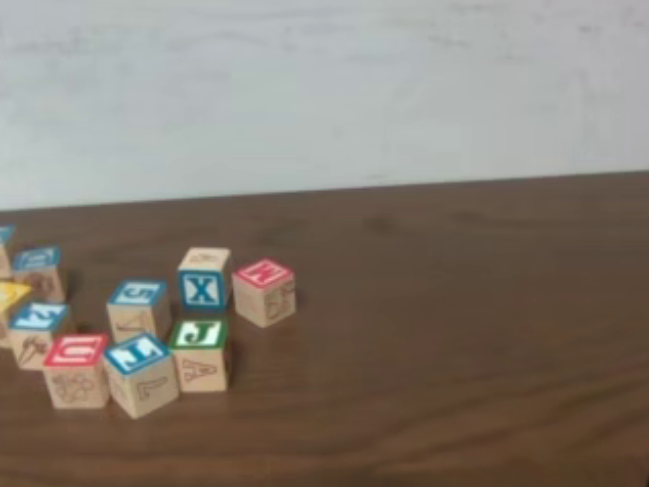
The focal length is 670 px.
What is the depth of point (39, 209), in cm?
62.0
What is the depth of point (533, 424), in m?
0.341
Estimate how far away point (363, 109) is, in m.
0.583
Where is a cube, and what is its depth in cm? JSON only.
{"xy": [72, 365], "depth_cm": 35.9}
